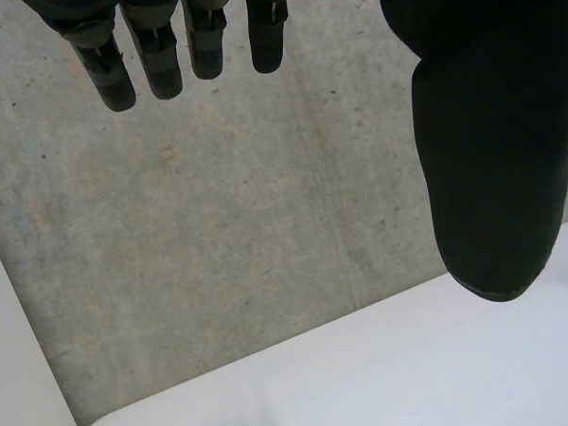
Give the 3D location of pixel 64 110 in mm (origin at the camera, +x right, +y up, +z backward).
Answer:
(-370, 173, -617)

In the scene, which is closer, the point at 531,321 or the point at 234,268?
the point at 531,321

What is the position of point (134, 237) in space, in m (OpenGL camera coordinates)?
(-0.267, -0.043, -0.661)

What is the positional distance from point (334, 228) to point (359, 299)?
157mm

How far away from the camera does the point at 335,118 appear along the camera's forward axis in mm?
711

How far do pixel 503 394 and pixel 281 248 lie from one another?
40.9 centimetres

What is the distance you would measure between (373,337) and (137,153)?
0.521 m

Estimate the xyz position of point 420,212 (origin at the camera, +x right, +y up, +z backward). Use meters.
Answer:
(0.281, 0.001, -0.766)

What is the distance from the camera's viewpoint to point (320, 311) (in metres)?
0.745

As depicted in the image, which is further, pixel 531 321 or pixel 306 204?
pixel 306 204

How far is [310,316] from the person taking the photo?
742mm

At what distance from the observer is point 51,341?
651 millimetres

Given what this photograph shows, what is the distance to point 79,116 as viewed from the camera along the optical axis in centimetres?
62.3

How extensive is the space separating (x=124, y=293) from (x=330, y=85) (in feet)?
1.780

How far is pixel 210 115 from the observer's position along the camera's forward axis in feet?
2.182

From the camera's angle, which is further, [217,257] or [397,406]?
[217,257]

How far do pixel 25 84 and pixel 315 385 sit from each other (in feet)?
2.209

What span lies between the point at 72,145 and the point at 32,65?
0.460 ft

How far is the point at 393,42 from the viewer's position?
71.8cm

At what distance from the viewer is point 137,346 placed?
2.236 ft

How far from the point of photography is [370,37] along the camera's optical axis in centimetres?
70.8
